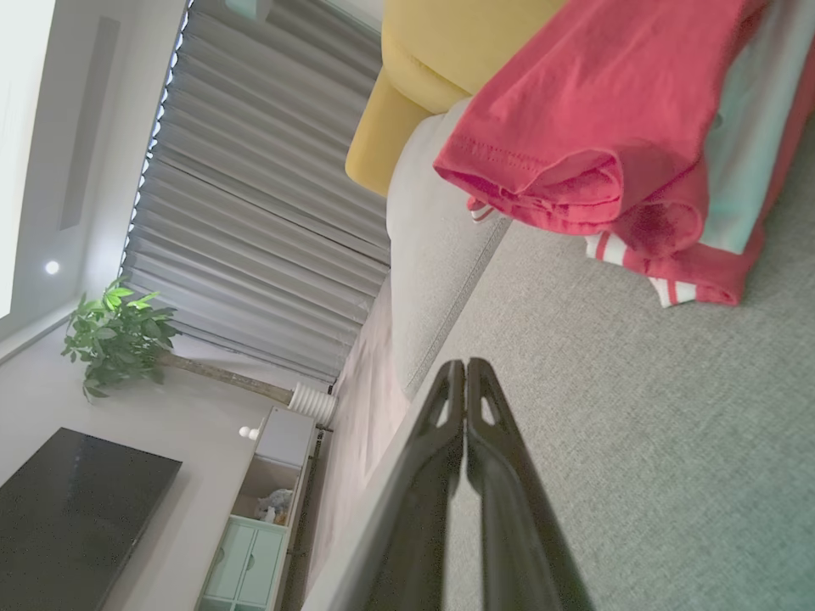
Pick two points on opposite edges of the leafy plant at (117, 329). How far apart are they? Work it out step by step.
Physical size ≈ 68.2 cm
Edges: (107, 288), (130, 380)
Apparent size = √((130 − 107)² + (380 − 288)²) = 95 px
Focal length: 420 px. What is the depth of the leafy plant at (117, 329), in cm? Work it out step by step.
Depth = focal length × physical size ÷ apparent size = 420 × 68.2 ÷ 95 = 301.5 cm
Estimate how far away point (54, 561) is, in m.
1.81
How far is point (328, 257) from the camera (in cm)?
365.3
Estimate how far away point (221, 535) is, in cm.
208.6
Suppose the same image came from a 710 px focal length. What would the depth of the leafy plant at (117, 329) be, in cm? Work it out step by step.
Depth = focal length × physical size ÷ apparent size = 710 × 68.2 ÷ 95 = 509.7 cm
